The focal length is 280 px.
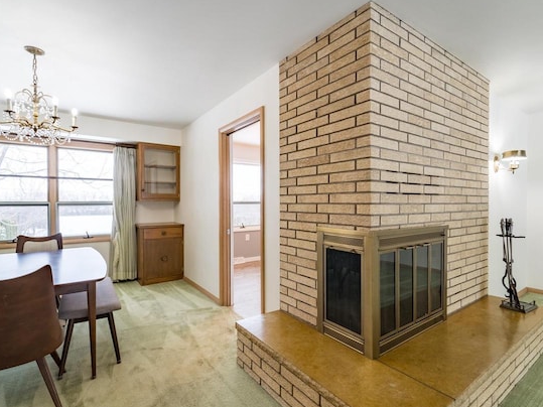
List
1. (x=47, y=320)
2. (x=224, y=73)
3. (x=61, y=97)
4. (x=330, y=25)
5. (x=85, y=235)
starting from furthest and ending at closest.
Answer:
(x=85, y=235), (x=61, y=97), (x=224, y=73), (x=330, y=25), (x=47, y=320)

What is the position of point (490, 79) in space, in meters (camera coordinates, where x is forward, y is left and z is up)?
(2.94, -2.22, 1.26)

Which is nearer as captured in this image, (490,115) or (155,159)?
(490,115)

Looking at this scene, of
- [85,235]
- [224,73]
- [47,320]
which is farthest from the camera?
[85,235]

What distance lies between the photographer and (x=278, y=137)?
2.58 metres

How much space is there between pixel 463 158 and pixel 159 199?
4.17 meters

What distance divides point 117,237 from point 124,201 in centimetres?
58

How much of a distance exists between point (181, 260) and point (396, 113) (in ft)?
12.9

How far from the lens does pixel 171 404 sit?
1.79m

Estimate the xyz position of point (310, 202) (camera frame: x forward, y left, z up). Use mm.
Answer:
(2207, -303, 4)

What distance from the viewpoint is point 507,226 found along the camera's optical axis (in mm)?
2728

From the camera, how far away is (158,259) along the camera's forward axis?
444cm

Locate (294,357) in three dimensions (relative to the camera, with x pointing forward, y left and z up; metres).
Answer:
(1.76, -0.14, -0.96)

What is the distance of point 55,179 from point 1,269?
2461 millimetres

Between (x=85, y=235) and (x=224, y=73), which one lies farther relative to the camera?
(x=85, y=235)

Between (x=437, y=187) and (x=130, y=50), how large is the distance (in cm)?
277

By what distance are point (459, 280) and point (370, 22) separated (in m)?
2.26

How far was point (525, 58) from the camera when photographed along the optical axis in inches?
99.6

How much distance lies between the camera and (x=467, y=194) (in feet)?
8.88

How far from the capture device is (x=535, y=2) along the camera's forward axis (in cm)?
181

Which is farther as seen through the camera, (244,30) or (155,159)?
(155,159)

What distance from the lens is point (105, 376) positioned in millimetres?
2059

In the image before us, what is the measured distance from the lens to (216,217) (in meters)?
3.63
